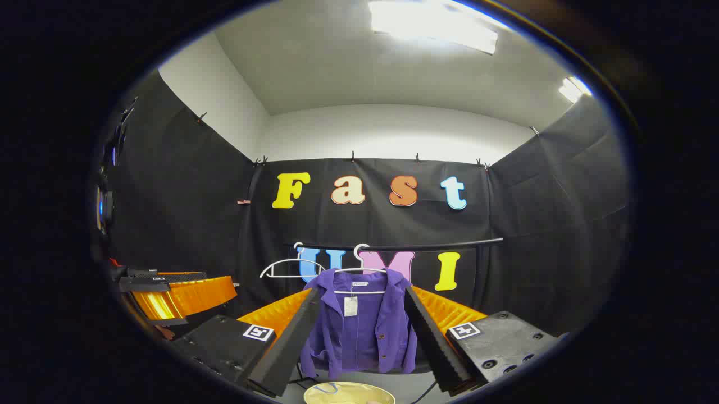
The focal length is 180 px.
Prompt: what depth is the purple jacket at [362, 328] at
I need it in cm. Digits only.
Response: 49.5

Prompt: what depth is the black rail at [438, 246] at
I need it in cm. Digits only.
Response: 42.0

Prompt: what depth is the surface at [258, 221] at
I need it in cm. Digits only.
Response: 111.7

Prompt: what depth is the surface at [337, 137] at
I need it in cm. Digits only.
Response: 172.4

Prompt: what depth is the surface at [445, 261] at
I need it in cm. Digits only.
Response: 100.4

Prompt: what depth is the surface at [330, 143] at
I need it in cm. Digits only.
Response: 169.5

